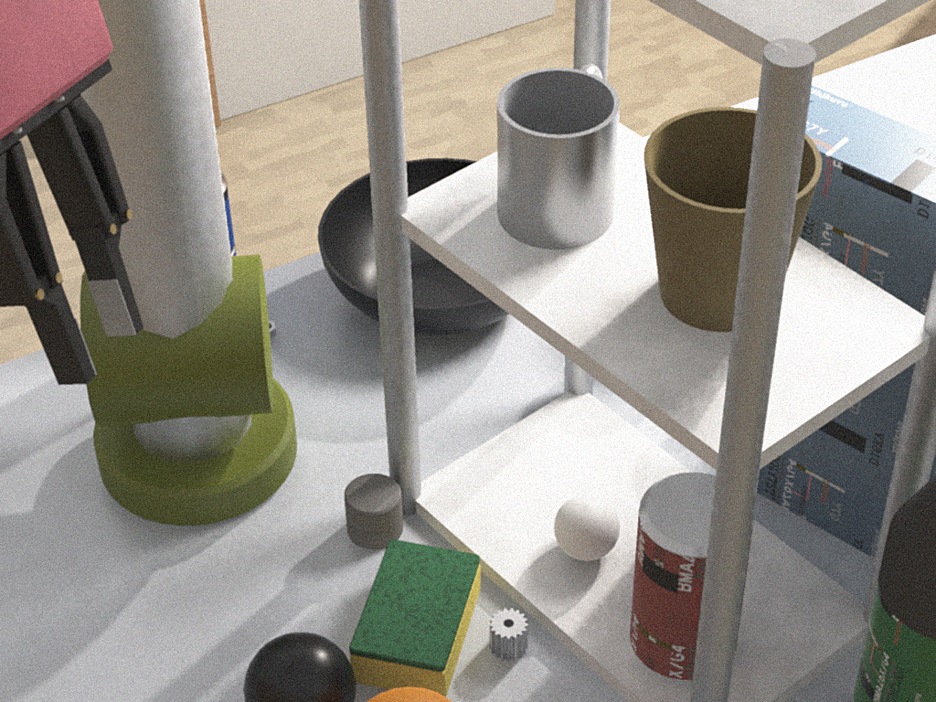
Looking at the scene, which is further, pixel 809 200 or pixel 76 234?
pixel 809 200

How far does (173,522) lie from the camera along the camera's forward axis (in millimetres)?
1210

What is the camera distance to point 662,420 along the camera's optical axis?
93.1cm

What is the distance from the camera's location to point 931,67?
1.606 m

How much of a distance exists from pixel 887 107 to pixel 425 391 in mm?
525

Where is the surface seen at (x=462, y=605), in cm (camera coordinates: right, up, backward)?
(-0.4, -15.7, -111.8)

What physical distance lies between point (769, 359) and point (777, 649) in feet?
1.108

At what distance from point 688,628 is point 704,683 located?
0.064 metres

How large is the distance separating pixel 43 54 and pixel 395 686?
1.647ft

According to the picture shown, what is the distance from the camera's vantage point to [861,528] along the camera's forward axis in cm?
117.8

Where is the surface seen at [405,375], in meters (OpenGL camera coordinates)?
(-0.039, -0.015, -1.133)

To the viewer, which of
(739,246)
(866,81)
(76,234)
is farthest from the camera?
(866,81)

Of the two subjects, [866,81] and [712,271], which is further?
[866,81]

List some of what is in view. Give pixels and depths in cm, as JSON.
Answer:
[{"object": "cylinder", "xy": [373, 511], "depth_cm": 117.4}, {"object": "ball", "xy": [587, 526], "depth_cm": 114.3}]

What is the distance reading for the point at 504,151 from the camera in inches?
39.38

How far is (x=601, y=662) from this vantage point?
111.1 cm

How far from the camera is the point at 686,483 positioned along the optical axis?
105.4 cm

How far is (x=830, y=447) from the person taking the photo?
1.156 meters
